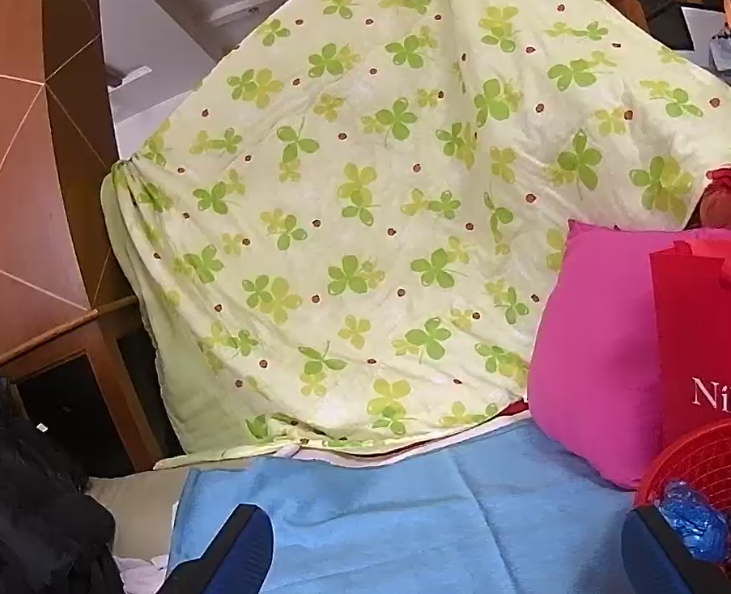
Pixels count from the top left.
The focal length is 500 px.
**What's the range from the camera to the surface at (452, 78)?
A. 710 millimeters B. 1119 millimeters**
B

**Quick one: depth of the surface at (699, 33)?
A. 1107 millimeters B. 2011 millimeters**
A

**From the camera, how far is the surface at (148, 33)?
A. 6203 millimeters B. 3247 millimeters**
B

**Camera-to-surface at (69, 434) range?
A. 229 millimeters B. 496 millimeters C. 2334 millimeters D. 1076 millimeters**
D

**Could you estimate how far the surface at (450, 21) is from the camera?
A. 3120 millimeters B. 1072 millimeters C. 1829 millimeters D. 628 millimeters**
B

